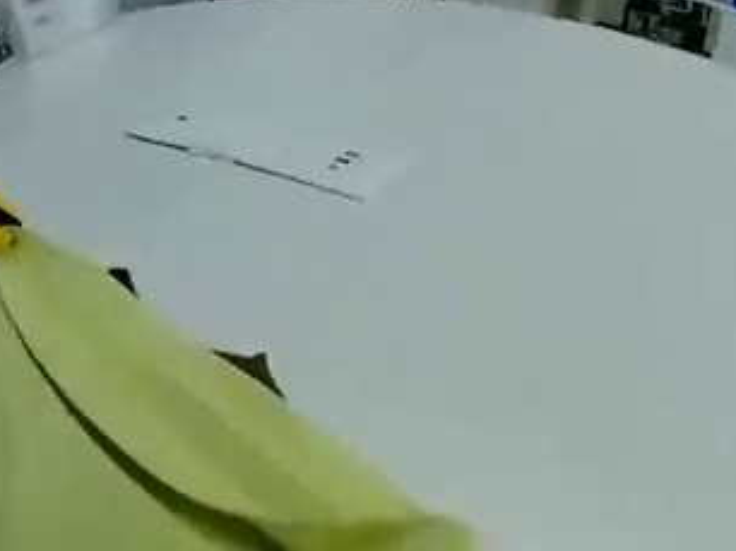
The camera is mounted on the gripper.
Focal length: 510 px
Question: Say the depth of the template at x=251, y=369. Report lengths in cm. Roughly is fine. Tell me briefly.
Answer: Close to 20 centimetres.

Question: Is it the strip at x=297, y=179 or the garment at x=97, y=472 that's farther from the camera? Tell me briefly.
Answer: That would be the strip.

Question: Compute the depth of the surface at x=402, y=424 in camera coordinates. Report lengths in cm. Roughly is fine. Tell me briefly.
Answer: 18 centimetres.

Question: Depth check: which is nearer the camera, the surface at x=600, y=133 or the surface at x=217, y=311? Tell me briefly.
Answer: That would be the surface at x=217, y=311.

